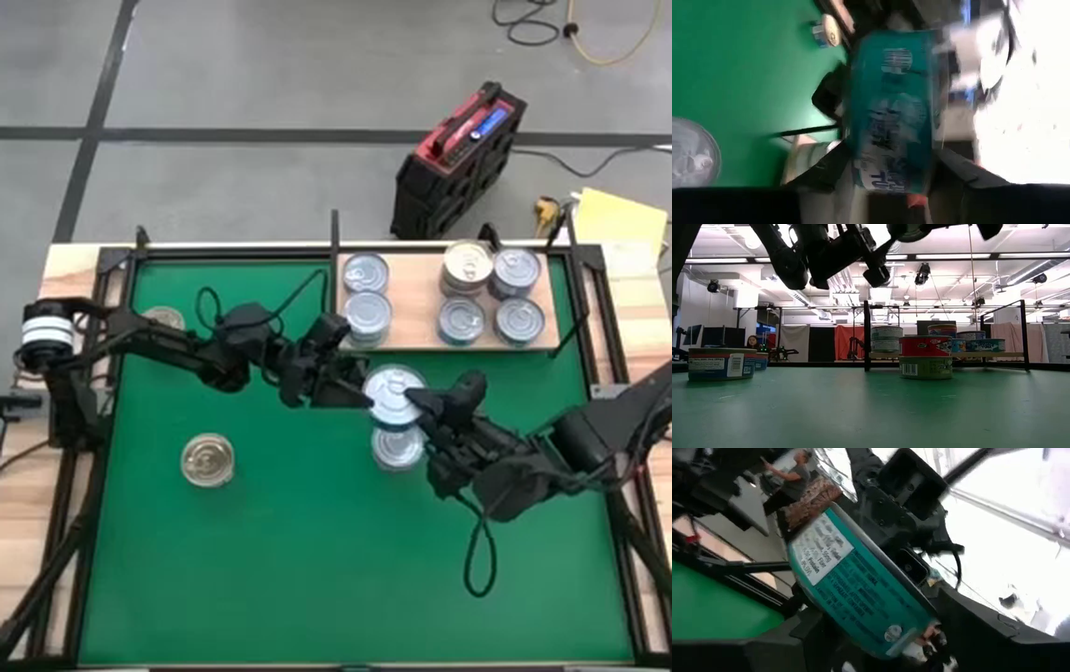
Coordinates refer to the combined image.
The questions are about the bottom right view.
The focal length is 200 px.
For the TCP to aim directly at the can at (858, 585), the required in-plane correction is 2 cm left and 2 cm up.
